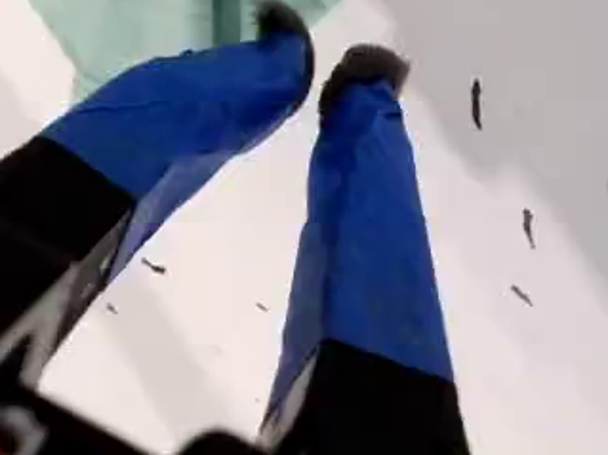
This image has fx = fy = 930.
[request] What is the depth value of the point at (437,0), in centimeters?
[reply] 24.1 cm
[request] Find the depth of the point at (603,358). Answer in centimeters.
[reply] 24.7 cm
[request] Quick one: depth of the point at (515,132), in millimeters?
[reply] 240 mm
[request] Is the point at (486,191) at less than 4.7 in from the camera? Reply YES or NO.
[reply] NO
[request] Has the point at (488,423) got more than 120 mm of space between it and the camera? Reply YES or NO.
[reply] YES
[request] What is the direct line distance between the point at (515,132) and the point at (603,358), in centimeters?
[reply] 6.4 cm
